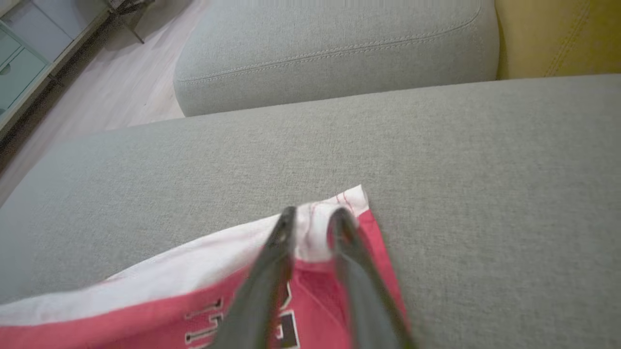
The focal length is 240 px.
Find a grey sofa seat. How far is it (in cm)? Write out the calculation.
Pixel: (270, 55)
Endpoints: (178, 61), (496, 22)
Apparent size = √((496 − 178)² + (61 − 22)²) = 320 px
Physical size ≈ 52.6 cm
Depth = focal length × physical size / apparent size = 240 × 52.6 / 320 = 39.5 cm
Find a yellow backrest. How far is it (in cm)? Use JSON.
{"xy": [559, 33], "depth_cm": 23.0}
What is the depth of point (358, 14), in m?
0.333
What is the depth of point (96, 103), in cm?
136.4
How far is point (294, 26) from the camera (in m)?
0.363
